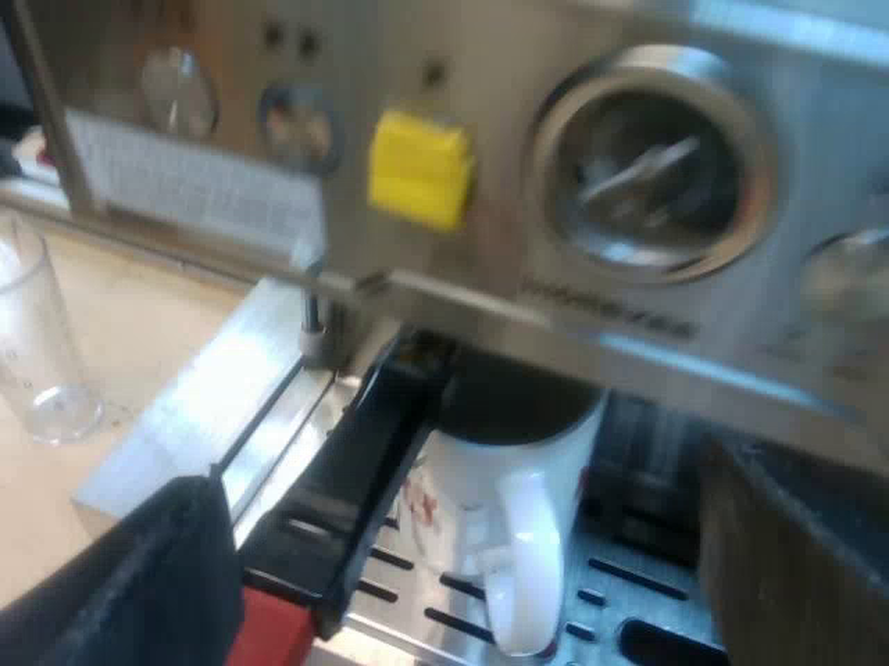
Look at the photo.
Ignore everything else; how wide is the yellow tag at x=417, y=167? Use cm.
2.1 cm

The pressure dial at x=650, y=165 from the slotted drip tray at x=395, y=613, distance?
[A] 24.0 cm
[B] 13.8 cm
A

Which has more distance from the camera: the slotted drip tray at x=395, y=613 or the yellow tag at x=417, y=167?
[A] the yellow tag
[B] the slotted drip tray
B

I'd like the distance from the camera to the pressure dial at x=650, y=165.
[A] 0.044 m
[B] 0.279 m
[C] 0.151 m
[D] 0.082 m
C

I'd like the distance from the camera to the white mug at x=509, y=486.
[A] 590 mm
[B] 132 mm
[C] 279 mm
C

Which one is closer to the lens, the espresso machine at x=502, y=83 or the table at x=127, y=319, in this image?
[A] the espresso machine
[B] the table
A

